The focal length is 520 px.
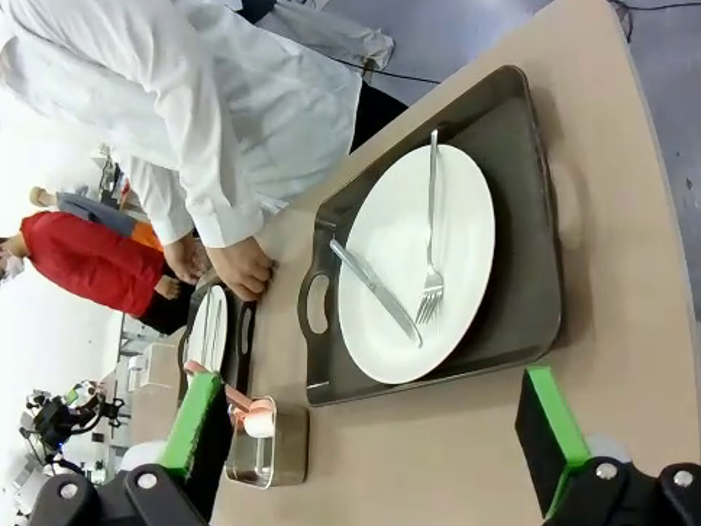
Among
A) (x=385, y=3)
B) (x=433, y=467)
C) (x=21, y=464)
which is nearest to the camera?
(x=433, y=467)

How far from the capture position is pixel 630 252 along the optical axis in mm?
351

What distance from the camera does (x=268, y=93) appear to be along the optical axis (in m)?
0.803

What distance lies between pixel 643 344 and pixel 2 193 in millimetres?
5250

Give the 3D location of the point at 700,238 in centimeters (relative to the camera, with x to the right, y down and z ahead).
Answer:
(78.6, -5.1, 99.8)

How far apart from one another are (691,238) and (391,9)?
2154 millimetres

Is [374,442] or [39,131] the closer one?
[374,442]

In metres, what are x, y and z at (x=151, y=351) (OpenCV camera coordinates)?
(-0.900, 0.400, 2.232)

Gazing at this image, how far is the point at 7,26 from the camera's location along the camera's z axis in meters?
0.621

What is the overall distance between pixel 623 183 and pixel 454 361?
0.734 ft

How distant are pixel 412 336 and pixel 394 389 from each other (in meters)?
0.057

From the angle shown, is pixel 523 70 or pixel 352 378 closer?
pixel 523 70

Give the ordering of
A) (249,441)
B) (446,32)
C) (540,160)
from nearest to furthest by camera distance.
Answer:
(540,160) < (249,441) < (446,32)

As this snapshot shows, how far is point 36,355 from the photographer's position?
4.012 meters

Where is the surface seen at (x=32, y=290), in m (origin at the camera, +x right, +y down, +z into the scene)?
(-2.890, 0.267, 4.157)

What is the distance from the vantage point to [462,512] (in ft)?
1.403

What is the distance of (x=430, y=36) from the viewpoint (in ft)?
7.294

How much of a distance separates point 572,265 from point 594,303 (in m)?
0.040

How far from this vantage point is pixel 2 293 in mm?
3961

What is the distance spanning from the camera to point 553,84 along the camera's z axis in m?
0.451

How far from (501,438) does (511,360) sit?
69 mm

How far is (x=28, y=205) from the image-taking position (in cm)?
431.9

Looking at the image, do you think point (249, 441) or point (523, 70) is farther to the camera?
point (249, 441)
